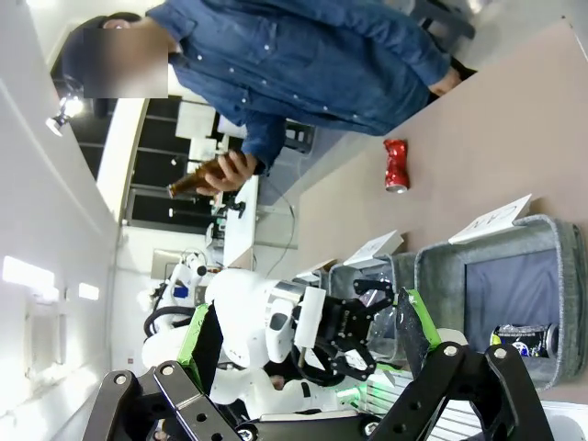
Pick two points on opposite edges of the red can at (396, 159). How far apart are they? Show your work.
True size ≈ 12.7 cm
Edges: (396, 139), (397, 192)
Apparent size = √((397 - 396)² + (192 - 139)²) = 53 px
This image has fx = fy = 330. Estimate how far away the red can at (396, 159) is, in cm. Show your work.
Depth = focal length × true size / apparent size = 330 × 12.7 / 53 = 79.1 cm
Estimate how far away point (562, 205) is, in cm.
38.3
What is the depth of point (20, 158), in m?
1.79
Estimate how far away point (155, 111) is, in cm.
659.5
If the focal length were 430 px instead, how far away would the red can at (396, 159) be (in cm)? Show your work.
Depth = focal length × true size / apparent size = 430 × 12.7 / 53 = 103.0 cm
